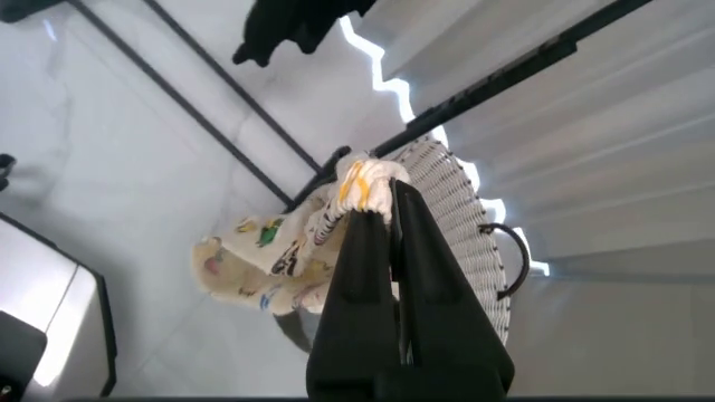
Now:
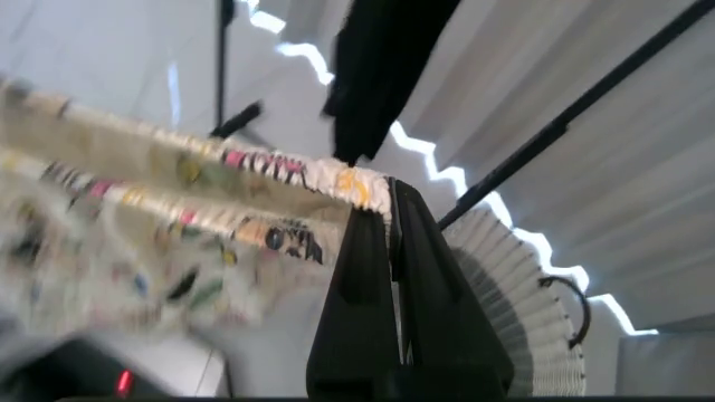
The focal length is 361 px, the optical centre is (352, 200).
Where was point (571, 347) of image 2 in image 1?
[499, 298]
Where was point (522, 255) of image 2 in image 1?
[467, 196]
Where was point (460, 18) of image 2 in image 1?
out of view
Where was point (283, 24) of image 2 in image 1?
out of view
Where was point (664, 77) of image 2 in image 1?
[647, 24]
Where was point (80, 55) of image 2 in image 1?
out of view
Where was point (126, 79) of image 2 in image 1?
out of view
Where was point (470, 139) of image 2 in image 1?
[425, 55]
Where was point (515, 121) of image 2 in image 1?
[479, 43]
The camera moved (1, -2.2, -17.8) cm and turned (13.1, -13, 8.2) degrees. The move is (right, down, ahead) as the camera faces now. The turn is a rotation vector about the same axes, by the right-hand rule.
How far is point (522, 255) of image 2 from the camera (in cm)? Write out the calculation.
In image 1: (467, 196)
Lens distortion: small
With the camera's turn undone = (467, 196) rotated by (-13.1, 13, -8.2) degrees = (574, 259)
Parallax in x = 574 - 522 = 52 px
Pixels from centre = 574 - 352 = 222 px
Depth = (focal length × move right - pixels from centre × move ahead) / parallax = (361 × 1 - 222 × (-17.8)) / 52 = (361 - (-3951.6)) / 52 = 4312.6 / 52 = 82.9 cm
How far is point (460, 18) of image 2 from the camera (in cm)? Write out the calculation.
In image 1: out of view, so can't triangulate
Estimated depth ≈ 109.7 cm
